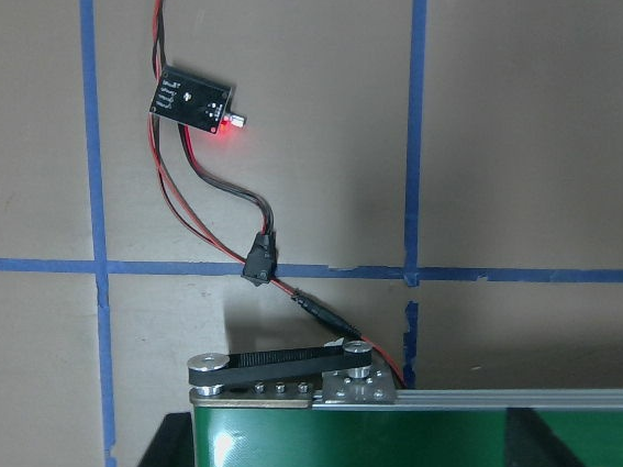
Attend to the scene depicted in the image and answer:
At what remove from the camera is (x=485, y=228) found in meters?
0.38

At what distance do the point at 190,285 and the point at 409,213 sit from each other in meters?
0.18

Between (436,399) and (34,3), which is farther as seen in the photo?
(34,3)

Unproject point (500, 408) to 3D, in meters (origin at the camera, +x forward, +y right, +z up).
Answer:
(0.323, 0.120, -0.111)

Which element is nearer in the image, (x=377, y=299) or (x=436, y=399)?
(x=436, y=399)

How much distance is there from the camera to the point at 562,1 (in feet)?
1.17

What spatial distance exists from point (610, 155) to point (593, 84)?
5.3 centimetres

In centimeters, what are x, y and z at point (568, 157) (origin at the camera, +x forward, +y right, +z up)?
(37.1, 18.7, 5.5)

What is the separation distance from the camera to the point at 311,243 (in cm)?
38.7

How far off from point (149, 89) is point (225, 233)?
12.0 cm

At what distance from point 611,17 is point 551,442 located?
1.130 ft

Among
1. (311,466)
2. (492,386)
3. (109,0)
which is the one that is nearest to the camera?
(311,466)

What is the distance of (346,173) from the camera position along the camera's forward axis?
37.9 centimetres

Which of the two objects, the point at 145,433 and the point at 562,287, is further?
the point at 145,433

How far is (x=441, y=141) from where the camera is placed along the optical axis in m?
0.37

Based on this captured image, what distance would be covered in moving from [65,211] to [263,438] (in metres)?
0.23

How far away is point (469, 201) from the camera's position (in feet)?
1.24

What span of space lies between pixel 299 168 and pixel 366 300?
11.3 centimetres

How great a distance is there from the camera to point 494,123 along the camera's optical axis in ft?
1.21

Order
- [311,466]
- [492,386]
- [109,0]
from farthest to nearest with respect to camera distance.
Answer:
[492,386]
[109,0]
[311,466]

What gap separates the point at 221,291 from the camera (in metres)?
0.40

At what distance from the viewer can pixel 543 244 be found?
38.0cm

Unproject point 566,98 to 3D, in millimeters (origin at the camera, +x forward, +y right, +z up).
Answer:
(365, 183, 97)
